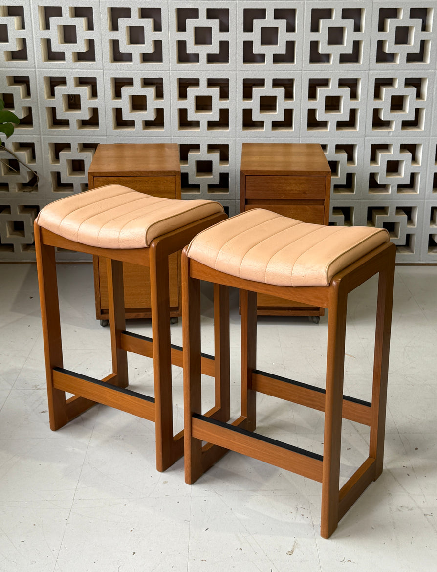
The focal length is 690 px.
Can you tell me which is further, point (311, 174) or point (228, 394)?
point (311, 174)

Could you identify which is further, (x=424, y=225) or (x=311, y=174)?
(x=424, y=225)

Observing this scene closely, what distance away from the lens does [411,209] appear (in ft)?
10.9

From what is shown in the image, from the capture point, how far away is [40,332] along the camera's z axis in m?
2.66

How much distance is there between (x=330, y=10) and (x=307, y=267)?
1991mm

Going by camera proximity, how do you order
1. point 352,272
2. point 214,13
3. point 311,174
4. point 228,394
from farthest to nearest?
point 214,13 → point 311,174 → point 228,394 → point 352,272

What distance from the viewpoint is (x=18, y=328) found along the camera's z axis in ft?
8.80

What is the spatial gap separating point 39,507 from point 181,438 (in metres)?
0.42

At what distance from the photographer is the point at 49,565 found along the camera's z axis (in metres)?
1.55

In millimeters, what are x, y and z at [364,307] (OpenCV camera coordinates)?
(615, 89, 2881)

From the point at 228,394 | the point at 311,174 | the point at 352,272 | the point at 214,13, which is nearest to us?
the point at 352,272

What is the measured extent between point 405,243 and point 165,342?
77.4 inches

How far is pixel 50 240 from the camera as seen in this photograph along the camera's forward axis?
1.87 m

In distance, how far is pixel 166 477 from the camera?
6.08 feet

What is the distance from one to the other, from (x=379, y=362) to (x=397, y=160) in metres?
1.74

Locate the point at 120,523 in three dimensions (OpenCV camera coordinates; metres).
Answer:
(-0.24, 0.58, 1.68)

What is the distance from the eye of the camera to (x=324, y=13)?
9.98ft

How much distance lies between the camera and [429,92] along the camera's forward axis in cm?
306

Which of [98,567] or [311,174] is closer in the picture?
[98,567]

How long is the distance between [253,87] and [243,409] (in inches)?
63.3

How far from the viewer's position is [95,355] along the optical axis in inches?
98.2

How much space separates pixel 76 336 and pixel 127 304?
23 centimetres

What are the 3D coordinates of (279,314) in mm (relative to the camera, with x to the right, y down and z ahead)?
(242, 112, 2729)
